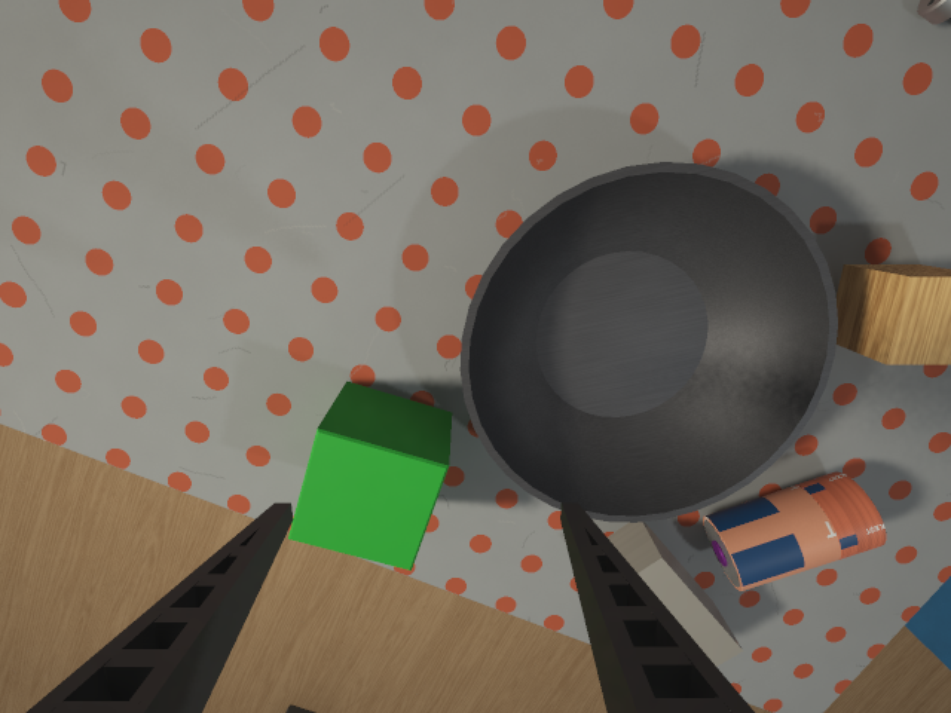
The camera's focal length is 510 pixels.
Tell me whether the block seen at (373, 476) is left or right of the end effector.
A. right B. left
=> B. left
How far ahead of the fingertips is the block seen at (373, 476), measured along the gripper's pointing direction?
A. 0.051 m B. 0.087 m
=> A. 0.051 m
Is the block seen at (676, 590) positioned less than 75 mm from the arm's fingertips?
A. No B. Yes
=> A. No
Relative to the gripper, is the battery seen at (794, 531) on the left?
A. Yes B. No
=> B. No
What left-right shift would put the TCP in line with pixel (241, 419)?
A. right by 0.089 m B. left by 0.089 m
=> B. left by 0.089 m
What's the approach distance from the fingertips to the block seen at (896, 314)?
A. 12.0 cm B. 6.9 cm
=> B. 6.9 cm
